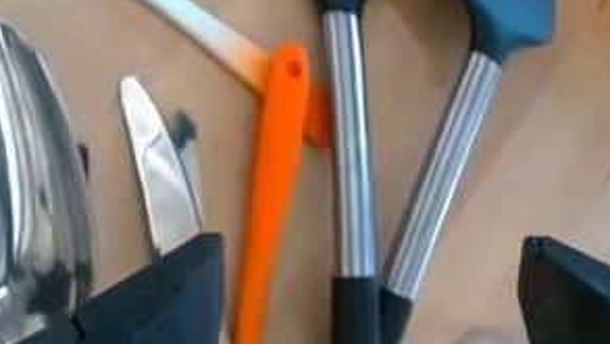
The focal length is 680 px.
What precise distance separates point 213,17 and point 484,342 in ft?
0.642

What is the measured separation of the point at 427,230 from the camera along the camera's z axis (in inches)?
10.80

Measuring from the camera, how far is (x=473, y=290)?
0.319 meters

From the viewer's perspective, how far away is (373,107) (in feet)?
0.959

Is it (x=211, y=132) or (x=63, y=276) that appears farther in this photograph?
(x=211, y=132)

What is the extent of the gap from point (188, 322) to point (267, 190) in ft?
0.563

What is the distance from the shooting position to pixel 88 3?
0.232 meters

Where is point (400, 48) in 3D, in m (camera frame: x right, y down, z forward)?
(0.043, -0.055, 0.301)

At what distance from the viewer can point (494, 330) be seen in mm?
326

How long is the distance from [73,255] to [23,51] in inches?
2.53

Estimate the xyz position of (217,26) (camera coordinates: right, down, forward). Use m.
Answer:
(-0.033, -0.055, 0.253)

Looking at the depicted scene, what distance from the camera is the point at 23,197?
0.195 meters

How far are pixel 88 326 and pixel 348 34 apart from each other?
0.214 m

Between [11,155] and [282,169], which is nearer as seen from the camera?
[11,155]

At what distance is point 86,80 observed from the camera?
9.10 inches

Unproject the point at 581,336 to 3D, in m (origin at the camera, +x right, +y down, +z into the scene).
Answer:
(0.035, 0.021, 0.086)

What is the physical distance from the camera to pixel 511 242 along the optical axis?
0.333 meters

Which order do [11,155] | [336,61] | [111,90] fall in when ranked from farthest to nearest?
[336,61]
[111,90]
[11,155]

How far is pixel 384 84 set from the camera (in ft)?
0.971

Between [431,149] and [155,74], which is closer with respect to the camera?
[155,74]

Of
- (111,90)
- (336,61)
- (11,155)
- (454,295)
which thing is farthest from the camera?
(454,295)

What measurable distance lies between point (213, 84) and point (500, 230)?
0.162 metres

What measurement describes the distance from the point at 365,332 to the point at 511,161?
5.11 inches
